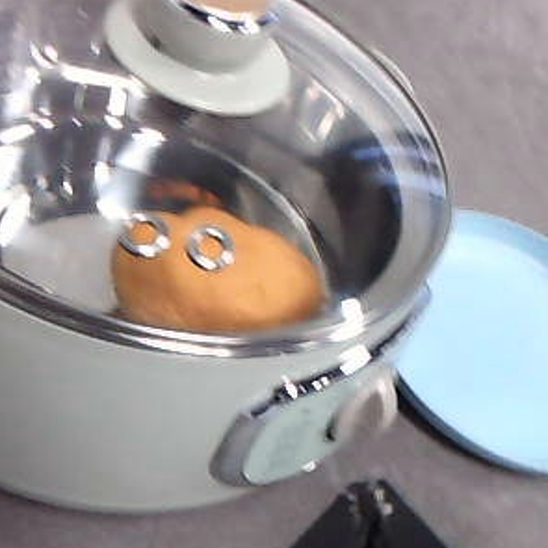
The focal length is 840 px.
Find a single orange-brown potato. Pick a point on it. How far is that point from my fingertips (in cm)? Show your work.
Where the fingertips would meet: at (368, 509), depth ≈ 13.3 cm
Single orange-brown potato: at (216, 275), depth ≈ 34.3 cm
Forward = object depth − fingertip depth = 34.3 − 13.3 = 21.0 cm
Right of the fingertips ≈ -6.2 cm
Down from the fingertips ≈ -5.3 cm
Distance = √(forward² + right² + down²) = √(21.0² + (-6.2)² + (-5.3)²) = 22.5 cm
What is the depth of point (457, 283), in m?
0.554
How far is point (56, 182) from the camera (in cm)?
41.0
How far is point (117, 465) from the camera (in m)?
0.313
